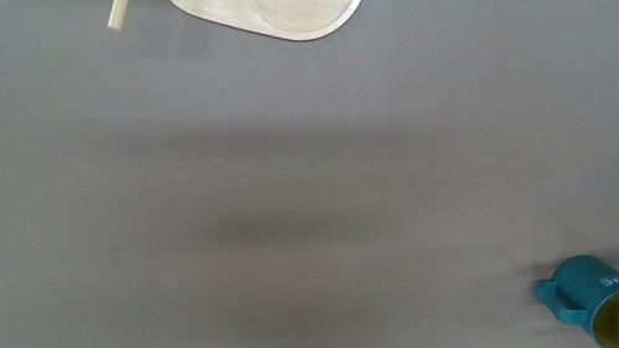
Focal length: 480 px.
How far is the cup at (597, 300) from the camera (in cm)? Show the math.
Actual size ≈ 7.8 cm
Edge pixels: (581, 327), (616, 271)
Size in pixels = √((616 - 581)² + (327 - 271)²) = 66 px
Depth = focal length × actual size / size in pixels = 480 × 7.8 / 66 = 56.7 cm
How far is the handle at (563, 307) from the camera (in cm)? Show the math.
Actual size ≈ 7.1 cm
Edge pixels: (538, 283), (583, 325)
Size in pixels = √((583 - 538)² + (325 - 283)²) = 62 px
Depth = focal length × actual size / size in pixels = 480 × 7.1 / 62 = 55.0 cm
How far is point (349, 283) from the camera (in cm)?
59.6
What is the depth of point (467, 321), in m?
0.620
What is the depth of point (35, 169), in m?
0.534
